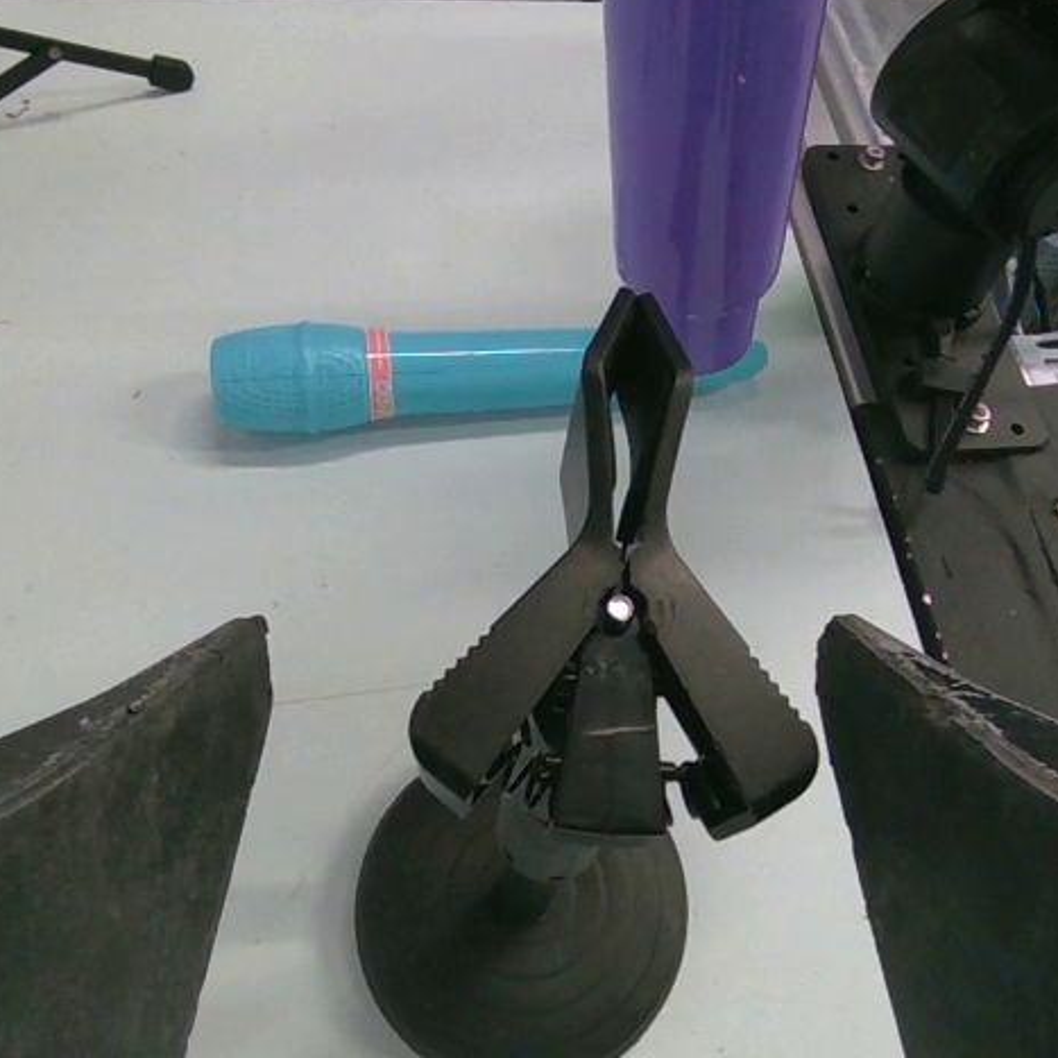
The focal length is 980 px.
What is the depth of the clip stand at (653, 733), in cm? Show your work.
Actual size ≈ 4.4 cm
Edges: (474, 647), (790, 800)
Apparent size = √((790 - 474)² + (800 - 647)²) = 351 px
Distance from the camera = focal length × actual size / apparent size = 980 × 4.4 / 351 = 12.3 cm
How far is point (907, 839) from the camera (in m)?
0.111
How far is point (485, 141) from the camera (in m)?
0.518
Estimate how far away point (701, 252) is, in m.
0.165
